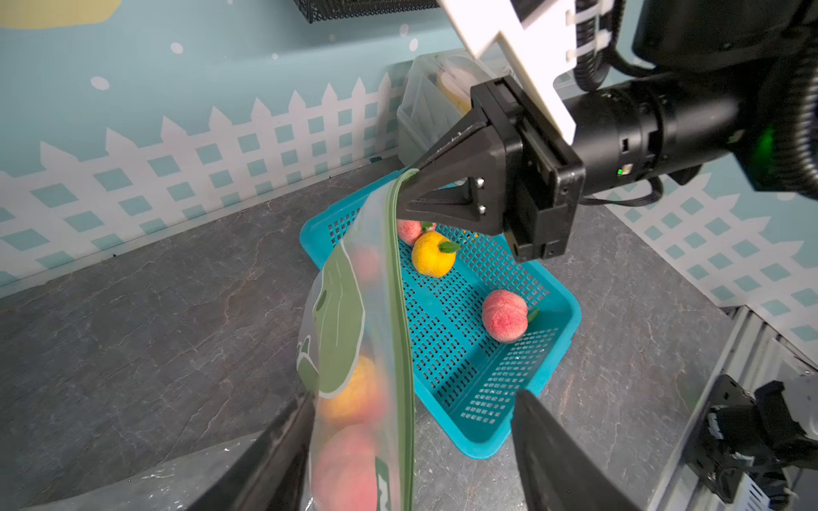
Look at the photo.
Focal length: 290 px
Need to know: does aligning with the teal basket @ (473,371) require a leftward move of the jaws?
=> no
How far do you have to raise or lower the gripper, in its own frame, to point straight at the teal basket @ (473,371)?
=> 27.3 centimeters down
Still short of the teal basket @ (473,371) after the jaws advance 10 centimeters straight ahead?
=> yes
